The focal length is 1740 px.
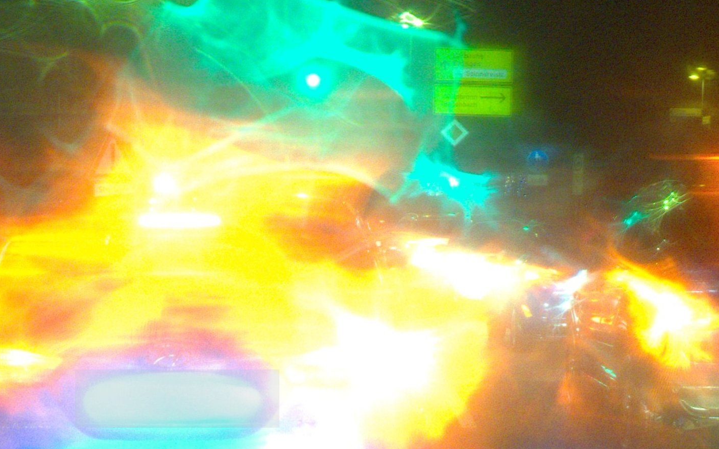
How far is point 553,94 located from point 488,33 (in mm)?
2537

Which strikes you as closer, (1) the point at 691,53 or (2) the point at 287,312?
(2) the point at 287,312

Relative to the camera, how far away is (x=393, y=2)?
49699 mm

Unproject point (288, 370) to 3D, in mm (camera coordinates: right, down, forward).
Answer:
(-230, 470, 5626)

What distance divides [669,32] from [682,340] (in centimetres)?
4038

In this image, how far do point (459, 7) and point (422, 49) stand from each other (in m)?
1.59

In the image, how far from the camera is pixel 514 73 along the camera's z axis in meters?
49.9

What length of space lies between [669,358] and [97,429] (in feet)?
16.4

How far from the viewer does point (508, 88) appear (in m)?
49.9

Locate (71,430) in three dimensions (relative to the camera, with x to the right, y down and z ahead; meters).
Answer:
(-0.93, 0.66, 5.61)

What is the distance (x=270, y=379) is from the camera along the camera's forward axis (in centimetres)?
561

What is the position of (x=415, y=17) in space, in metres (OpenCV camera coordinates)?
(1.60, -5.86, 49.72)

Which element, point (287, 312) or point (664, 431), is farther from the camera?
point (664, 431)

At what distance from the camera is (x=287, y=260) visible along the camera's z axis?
5720 millimetres

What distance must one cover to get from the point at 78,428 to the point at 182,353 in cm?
41

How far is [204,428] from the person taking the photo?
219 inches

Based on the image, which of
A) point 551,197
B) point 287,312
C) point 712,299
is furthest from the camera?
point 551,197

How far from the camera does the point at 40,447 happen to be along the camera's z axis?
5616 mm

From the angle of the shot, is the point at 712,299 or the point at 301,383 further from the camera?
the point at 712,299

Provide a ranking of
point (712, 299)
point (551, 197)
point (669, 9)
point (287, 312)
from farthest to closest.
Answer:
point (669, 9) → point (551, 197) → point (712, 299) → point (287, 312)

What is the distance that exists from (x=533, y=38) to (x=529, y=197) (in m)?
5.96

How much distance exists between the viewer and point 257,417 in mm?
5555

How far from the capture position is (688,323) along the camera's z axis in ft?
33.0
